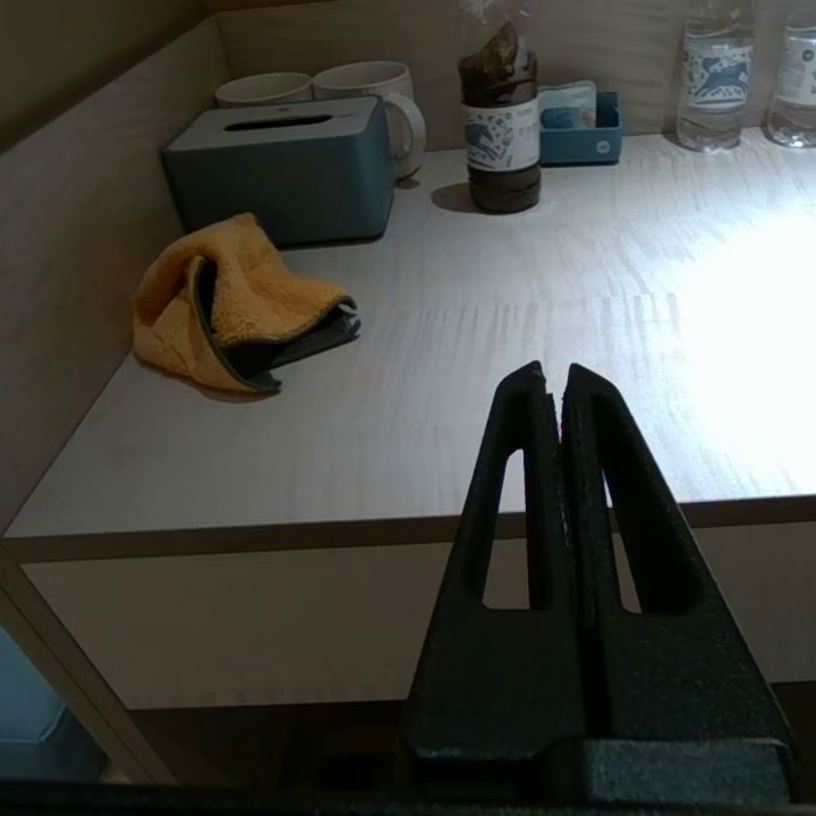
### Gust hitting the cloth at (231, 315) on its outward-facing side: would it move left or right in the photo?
Right.

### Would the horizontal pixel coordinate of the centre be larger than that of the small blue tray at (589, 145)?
No.

